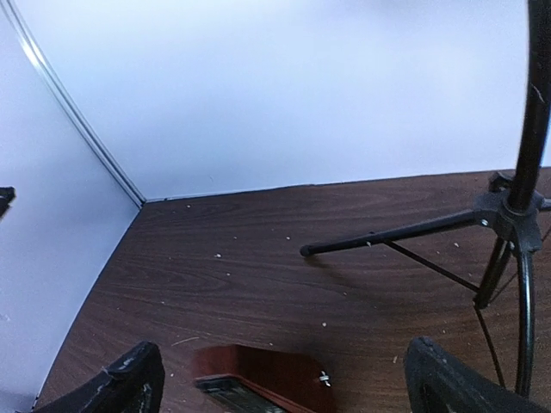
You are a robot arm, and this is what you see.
from the fingertips, is the metronome under 20 cm away
Return a boolean.

true

I need the approach-axis distance from the fingertips to the tall black tripod music stand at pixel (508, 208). (Unit: centimetres) Reply in plain English.

I'd say 10 cm.

Looking at the image, how far left or right of the fingertips is the tall black tripod music stand? (Unit: centimetres) Reply in plain English.

Close to 17 cm to the right.

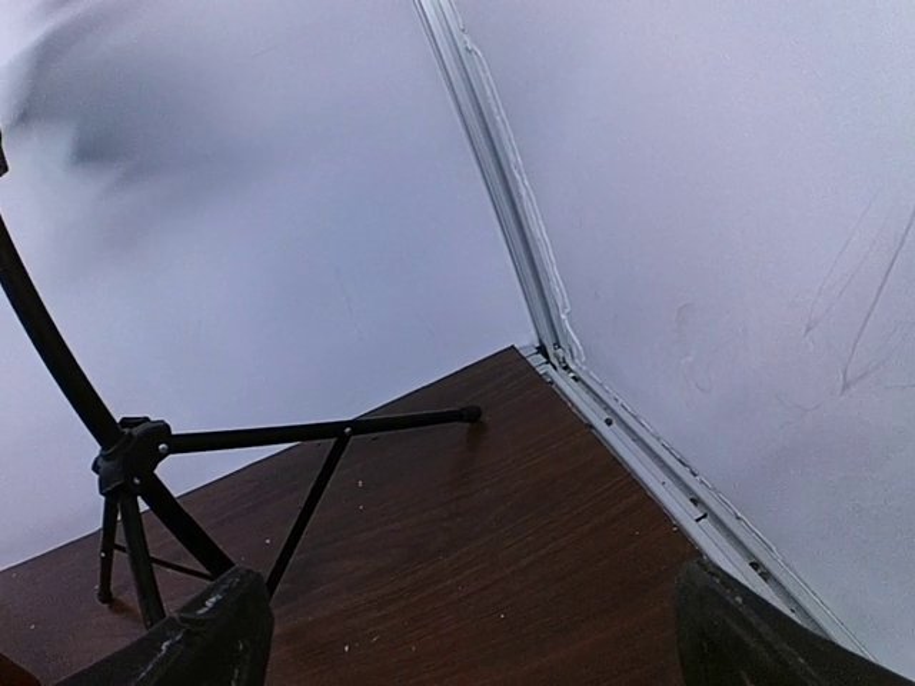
from the fingertips, is the tall black tripod music stand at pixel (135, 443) under 40 cm away
Return a boolean.

true

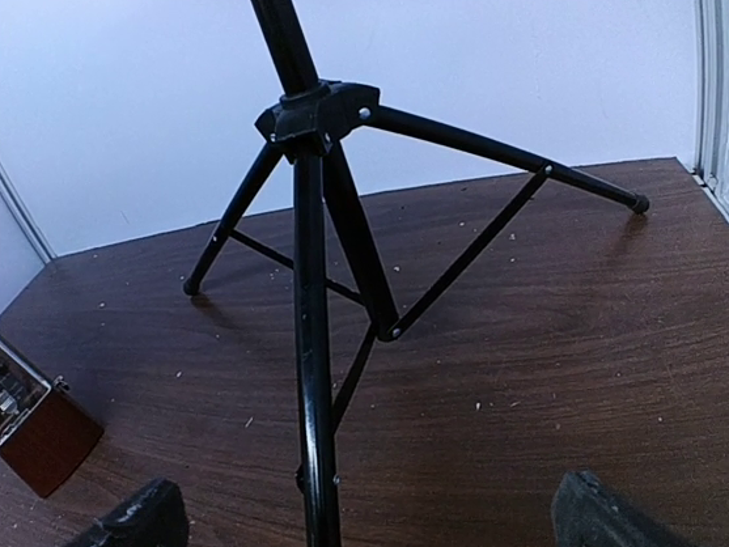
from the fingertips, is the tall black tripod music stand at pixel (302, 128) under 10 cm away
Return a boolean.

false

